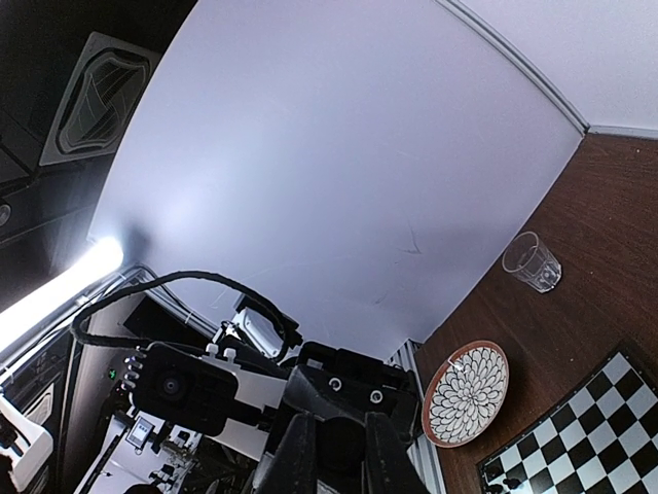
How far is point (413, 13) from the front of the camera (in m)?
0.649

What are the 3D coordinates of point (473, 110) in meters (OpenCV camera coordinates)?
(0.317, -0.305, 0.713)

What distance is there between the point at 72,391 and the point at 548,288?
217.52 inches

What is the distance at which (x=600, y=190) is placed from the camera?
528 mm

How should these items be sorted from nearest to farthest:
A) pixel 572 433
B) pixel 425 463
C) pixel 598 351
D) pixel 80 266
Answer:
pixel 572 433 < pixel 598 351 < pixel 425 463 < pixel 80 266

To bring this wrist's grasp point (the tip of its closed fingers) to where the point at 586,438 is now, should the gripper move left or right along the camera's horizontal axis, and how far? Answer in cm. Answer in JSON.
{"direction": "right", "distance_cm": 30.4}

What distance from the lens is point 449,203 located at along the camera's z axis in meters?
0.782

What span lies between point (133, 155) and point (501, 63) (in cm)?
92.3

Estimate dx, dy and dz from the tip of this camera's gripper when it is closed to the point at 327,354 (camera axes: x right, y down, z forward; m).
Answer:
(-0.005, 0.006, 0.095)

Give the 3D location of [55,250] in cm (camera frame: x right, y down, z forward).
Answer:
(-255.9, 5.6, 248.7)

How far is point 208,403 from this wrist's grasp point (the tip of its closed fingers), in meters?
0.090

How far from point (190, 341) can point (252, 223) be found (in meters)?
0.399

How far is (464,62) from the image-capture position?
2.230 ft

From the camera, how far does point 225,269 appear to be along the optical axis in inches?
33.42

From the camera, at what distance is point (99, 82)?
68.79 inches

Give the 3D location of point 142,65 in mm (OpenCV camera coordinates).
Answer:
(-1391, -1296, 2036)

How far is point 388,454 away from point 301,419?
2.7 cm

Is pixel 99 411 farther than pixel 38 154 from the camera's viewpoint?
Yes

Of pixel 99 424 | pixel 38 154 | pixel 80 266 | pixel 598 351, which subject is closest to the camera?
pixel 598 351

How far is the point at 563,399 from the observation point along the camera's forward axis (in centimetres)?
37.1

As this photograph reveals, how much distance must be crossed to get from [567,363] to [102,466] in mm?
4023

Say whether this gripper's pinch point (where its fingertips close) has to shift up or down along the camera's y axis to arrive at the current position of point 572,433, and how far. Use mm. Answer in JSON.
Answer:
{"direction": "down", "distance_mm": 183}

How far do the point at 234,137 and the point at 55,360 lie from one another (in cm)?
481.5

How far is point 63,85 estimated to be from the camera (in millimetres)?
1478

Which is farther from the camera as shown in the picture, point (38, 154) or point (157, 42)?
point (157, 42)

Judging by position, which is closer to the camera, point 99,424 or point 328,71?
point 328,71

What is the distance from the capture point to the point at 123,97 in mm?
2085
